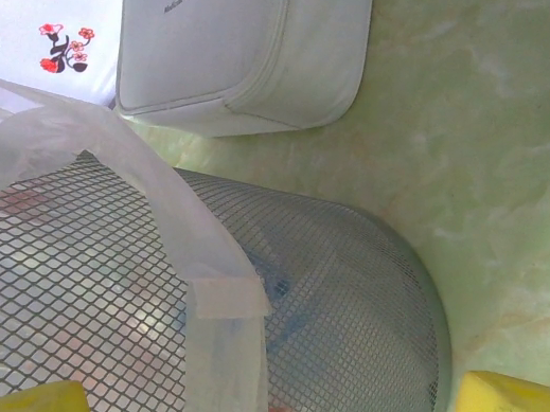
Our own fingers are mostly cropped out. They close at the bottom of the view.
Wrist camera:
**Question:** camera to the white pouch seen at (x=224, y=56) distance pls
**Answer:** 28.6 cm

**Question:** In this wrist-cam shot, should you move up or down to point straight at the white pouch seen at (x=224, y=56)?
**Answer:** up

**Question:** Which side of the fingers is the white pouch seen at (x=224, y=56) on, and how far over?
**Answer:** left 3.0 cm

